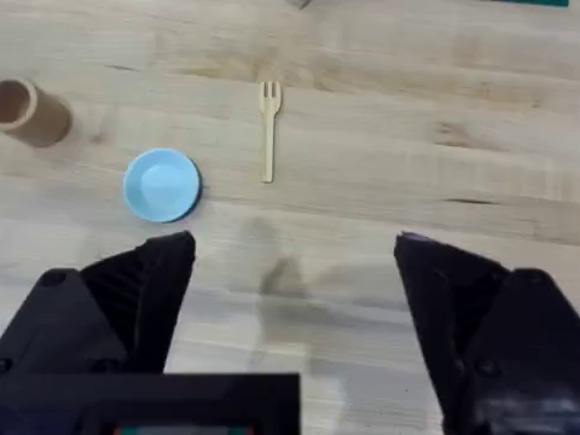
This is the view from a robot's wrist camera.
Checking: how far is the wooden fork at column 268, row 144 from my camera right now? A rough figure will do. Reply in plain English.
The depth of the wooden fork at column 268, row 144 is 47 cm.
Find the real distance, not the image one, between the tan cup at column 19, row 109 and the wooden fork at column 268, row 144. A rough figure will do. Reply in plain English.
distance from the tan cup at column 19, row 109 to the wooden fork at column 268, row 144 is roughly 26 cm
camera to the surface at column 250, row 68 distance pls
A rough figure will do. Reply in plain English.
The camera sees the surface at column 250, row 68 at a depth of 49 cm.
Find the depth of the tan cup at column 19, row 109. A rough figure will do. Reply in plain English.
The distance between the camera and the tan cup at column 19, row 109 comes out to 46 cm.
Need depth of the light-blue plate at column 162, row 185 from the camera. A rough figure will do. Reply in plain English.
Measured from the camera, the light-blue plate at column 162, row 185 is 46 cm away.
